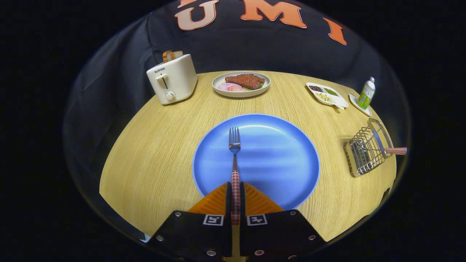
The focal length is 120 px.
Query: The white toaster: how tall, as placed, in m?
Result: 0.153 meters
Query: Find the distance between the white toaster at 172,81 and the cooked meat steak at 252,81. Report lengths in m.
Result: 0.253 meters
